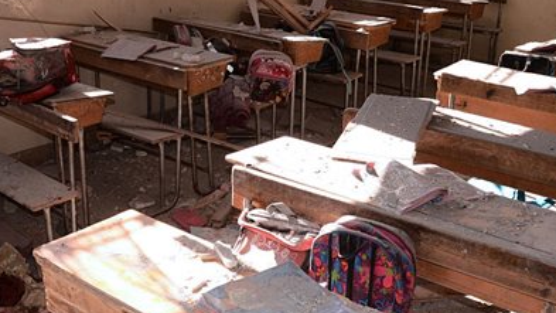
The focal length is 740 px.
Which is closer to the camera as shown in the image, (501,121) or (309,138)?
(501,121)

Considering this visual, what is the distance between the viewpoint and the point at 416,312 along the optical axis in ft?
13.4

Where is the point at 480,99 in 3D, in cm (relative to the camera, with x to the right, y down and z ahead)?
(124, -34, 467)

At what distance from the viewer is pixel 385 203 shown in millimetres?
2773

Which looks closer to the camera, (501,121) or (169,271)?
(169,271)

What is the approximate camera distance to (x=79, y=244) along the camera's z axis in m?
2.38

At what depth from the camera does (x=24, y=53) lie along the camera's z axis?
14.0 feet

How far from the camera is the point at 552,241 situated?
2.58m

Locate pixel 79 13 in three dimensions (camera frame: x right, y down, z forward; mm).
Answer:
(-1598, -1155, 5878)

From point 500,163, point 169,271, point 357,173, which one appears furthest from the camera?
point 500,163

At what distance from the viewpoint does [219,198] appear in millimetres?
5253

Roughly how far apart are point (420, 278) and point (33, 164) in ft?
13.0

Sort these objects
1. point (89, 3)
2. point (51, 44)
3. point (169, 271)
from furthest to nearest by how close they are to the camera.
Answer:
point (89, 3), point (51, 44), point (169, 271)

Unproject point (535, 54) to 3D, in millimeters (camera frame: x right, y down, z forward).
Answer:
(1786, -706, 5352)

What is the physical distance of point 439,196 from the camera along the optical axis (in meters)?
2.83

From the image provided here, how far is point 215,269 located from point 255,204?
0.90 metres

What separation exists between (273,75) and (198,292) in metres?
3.78

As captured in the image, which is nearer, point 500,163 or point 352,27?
point 500,163

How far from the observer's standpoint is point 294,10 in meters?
6.83

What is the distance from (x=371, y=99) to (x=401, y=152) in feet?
2.41

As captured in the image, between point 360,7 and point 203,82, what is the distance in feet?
10.8

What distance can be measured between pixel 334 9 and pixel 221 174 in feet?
9.44

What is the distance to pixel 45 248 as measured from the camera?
7.67 feet
